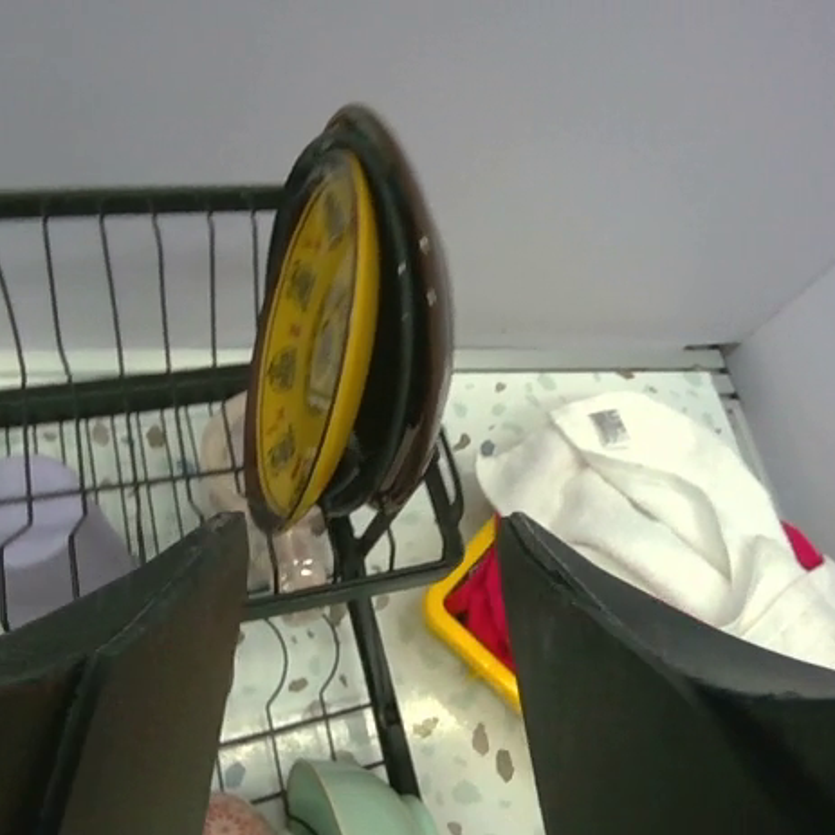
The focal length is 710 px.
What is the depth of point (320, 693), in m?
0.485
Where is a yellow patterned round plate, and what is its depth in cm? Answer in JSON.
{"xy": [318, 316], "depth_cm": 30.0}
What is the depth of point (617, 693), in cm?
7.7
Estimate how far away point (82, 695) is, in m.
0.068
